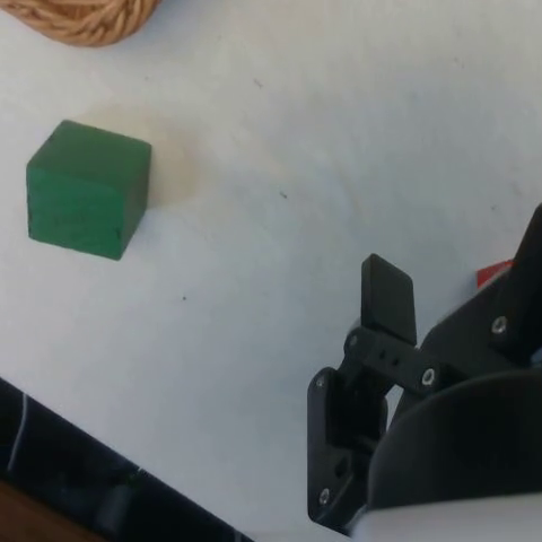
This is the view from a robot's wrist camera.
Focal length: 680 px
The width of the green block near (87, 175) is 6.7cm.
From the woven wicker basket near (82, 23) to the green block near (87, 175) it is 9.0cm.
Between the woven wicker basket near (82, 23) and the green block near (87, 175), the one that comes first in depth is the woven wicker basket.
